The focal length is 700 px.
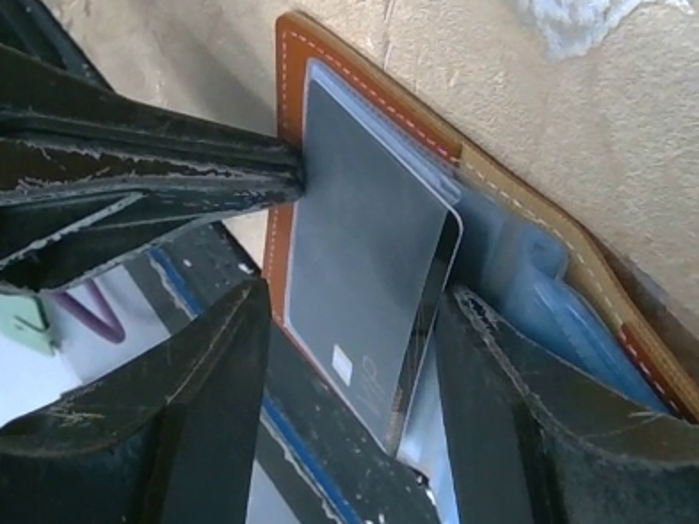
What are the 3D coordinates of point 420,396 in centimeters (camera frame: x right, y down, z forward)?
(1.7, 3.2, 17.2)

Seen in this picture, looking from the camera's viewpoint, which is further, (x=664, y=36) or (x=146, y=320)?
(x=146, y=320)

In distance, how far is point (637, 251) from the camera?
0.108 m

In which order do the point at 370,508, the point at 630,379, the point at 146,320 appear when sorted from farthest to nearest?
1. the point at 146,320
2. the point at 370,508
3. the point at 630,379

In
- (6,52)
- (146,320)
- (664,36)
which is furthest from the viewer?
(146,320)

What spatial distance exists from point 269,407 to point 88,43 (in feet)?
0.542

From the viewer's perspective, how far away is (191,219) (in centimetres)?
18.0

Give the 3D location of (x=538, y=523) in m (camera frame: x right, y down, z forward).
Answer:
(0.018, 0.024, 0.067)

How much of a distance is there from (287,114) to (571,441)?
0.404 ft

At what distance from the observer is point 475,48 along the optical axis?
0.382 feet

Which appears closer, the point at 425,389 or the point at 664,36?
the point at 664,36

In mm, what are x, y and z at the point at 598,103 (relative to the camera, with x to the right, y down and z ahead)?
(37, -23, 102)

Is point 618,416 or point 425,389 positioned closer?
point 618,416

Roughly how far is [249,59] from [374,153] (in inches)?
2.20

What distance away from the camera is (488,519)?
91 mm

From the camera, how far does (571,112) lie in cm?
10.6

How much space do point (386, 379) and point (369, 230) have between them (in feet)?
0.135

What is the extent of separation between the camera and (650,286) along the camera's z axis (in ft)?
0.359

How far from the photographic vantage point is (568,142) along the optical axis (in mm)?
110

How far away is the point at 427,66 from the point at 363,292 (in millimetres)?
61

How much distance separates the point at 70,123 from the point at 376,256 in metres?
0.072

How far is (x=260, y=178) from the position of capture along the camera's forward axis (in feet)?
0.534

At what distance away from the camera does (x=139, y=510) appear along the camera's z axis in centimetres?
6.5
